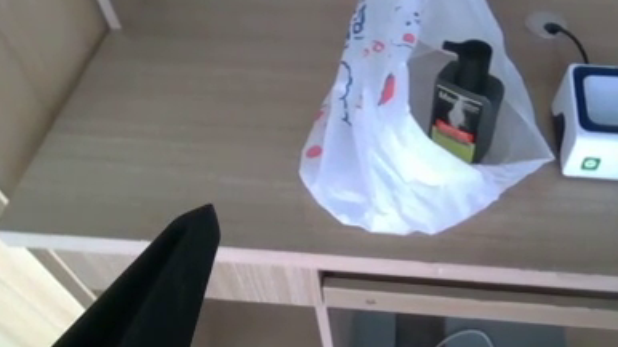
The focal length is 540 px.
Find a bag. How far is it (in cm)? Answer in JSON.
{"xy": [394, 186], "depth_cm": 47.3}
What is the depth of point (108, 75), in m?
0.655
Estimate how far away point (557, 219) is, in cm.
54.6
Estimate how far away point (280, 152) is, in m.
0.587
